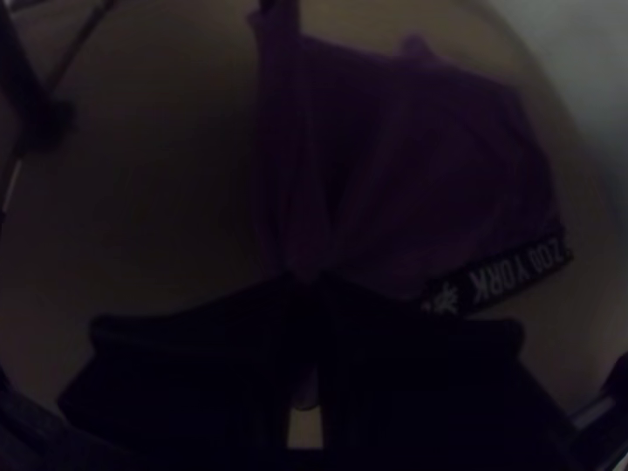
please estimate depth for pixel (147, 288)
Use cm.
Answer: 14.7 centimeters
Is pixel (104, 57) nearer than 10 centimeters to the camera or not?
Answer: No
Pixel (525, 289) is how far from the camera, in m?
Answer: 0.187 meters
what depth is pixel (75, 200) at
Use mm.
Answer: 148 millimeters
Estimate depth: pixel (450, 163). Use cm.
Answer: 19.2 centimeters
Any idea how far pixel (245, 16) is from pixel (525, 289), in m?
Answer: 0.357 meters
